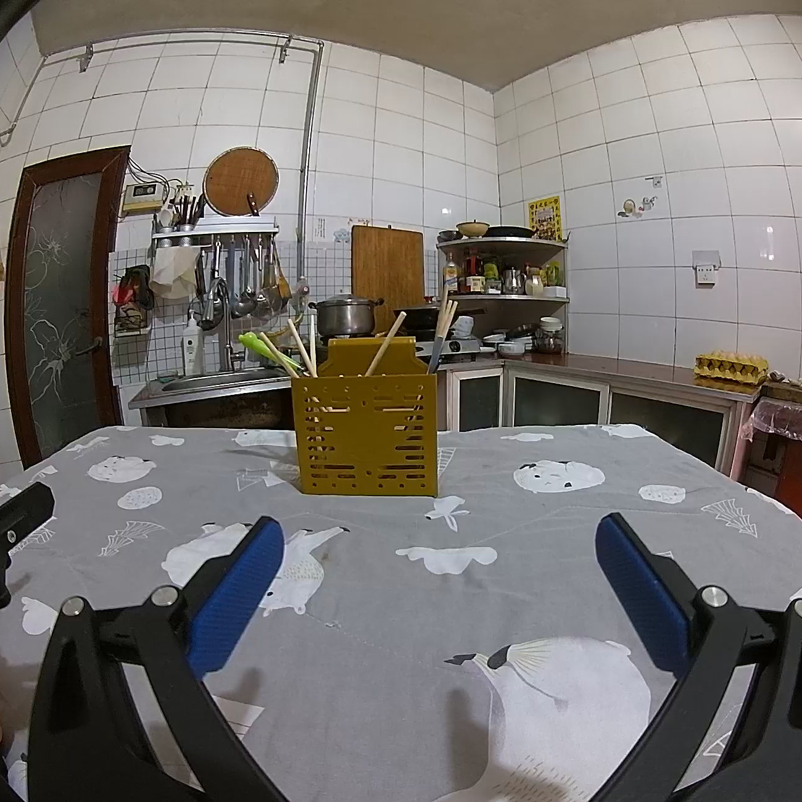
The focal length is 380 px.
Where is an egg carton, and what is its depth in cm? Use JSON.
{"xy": [729, 366], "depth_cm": 113.6}
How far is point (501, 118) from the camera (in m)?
2.129
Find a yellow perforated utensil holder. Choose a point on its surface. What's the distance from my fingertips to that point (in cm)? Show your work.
Where the fingertips would meet: pixel (441, 510), depth ≈ 12.9 cm
Yellow perforated utensil holder: pixel (366, 432), depth ≈ 38.8 cm
Forward = object depth − fingertip depth = 38.8 − 12.9 = 25.9 cm
Right of the fingertips ≈ -7.5 cm
Down from the fingertips ≈ -0.8 cm
Distance = √(forward² + right² + down²) = √(25.9² + (-7.5)² + (-0.8)²) = 27.0 cm
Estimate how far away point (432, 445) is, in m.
0.393
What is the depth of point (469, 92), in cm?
200.9
